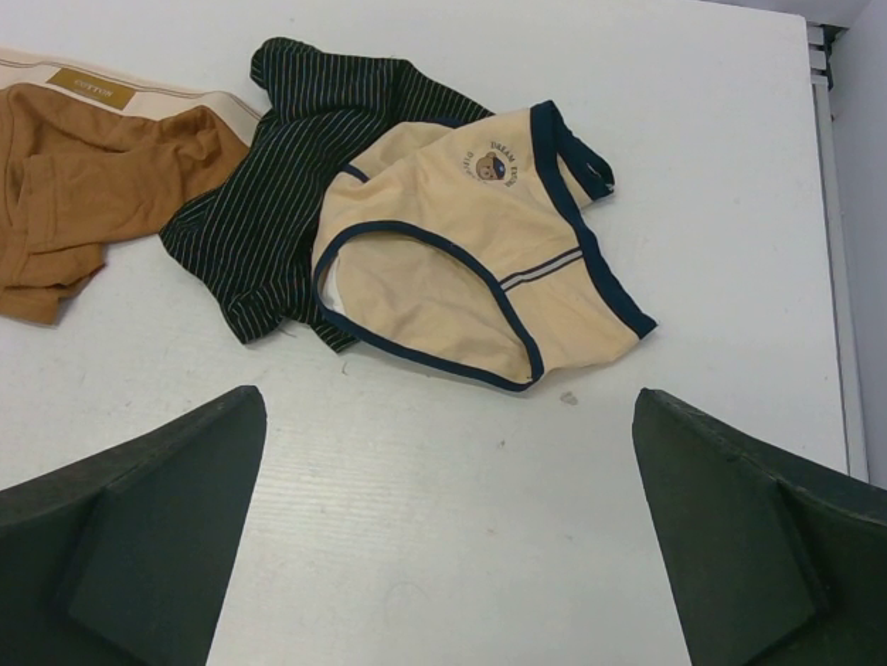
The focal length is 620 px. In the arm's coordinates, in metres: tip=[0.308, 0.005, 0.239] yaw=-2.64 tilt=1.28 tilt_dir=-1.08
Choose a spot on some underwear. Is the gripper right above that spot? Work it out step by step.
Underwear: at (50, 155)
Going straight down, the gripper lands at: (441, 514)
Gap right in the image ≈ -0.285 m
Gap up in the image ≈ 0.248 m
Image right, in the arm's axes = (cos(yaw), sin(yaw)) = (cos(-2.64), sin(-2.64)) = (-0.877, -0.481)
Image up, in the arm's axes = (-sin(yaw), cos(yaw)) = (0.481, -0.877)
Move = gap right × image right + gap up × image up = -0.285 × (-0.877, -0.481) + 0.248 × (0.481, -0.877) = (0.369, -0.080) m
Goal = tip + move = (0.308, 0.005) + (0.369, -0.080) = (0.677, -0.075) m
Distance to move = √(0.369² + (-0.080)²) = 0.378 m
Lined up (within 0.02 m)? 0.378 ≥ 0.02, so no
